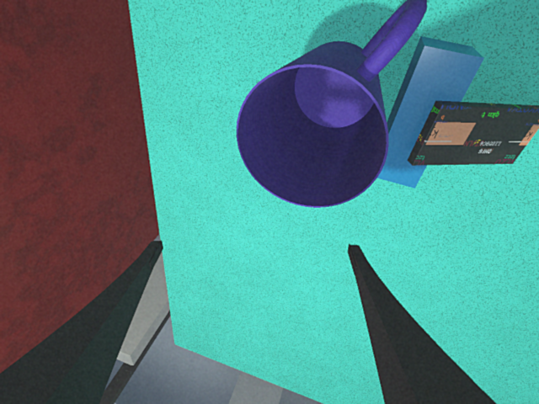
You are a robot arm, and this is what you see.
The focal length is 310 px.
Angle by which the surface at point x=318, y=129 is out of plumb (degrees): 5
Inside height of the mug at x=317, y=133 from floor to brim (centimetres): 11.0
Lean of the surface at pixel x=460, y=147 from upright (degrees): 59
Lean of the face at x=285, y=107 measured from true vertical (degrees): 4
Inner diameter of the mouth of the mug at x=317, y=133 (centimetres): 8.4
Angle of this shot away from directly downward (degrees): 40
